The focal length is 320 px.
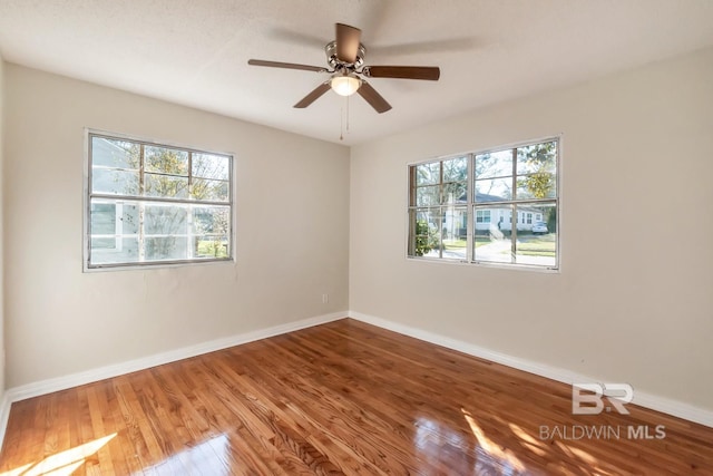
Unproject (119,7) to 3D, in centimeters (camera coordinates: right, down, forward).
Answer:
(-138, -134, 185)

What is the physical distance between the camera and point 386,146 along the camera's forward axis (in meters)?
4.38

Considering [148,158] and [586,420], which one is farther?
[148,158]

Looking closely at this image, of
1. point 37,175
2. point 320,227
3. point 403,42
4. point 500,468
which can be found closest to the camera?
point 500,468

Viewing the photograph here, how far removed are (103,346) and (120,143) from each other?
1874 mm

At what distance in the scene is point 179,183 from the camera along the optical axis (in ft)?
11.0

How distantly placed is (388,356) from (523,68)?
2935 millimetres

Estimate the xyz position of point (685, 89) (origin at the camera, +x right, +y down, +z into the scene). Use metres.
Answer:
(2.39, -1.08, 2.31)

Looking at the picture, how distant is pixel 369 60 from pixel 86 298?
10.3ft

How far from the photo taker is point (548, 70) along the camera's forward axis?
2553mm

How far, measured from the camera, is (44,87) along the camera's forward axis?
2.60 metres

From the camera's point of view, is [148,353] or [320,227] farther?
[320,227]

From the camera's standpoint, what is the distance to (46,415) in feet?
7.59

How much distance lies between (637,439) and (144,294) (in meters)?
4.10

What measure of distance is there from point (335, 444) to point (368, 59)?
8.81 feet

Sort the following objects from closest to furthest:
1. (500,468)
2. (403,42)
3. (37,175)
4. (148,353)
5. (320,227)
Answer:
1. (500,468)
2. (403,42)
3. (37,175)
4. (148,353)
5. (320,227)

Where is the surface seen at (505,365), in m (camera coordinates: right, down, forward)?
(1.50, 1.28, 3.22)

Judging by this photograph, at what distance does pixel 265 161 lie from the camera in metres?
3.97

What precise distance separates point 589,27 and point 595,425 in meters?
2.65

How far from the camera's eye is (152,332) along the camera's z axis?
314cm

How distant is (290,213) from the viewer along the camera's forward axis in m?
4.21

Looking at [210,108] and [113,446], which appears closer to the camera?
[113,446]

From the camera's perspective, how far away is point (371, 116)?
141 inches
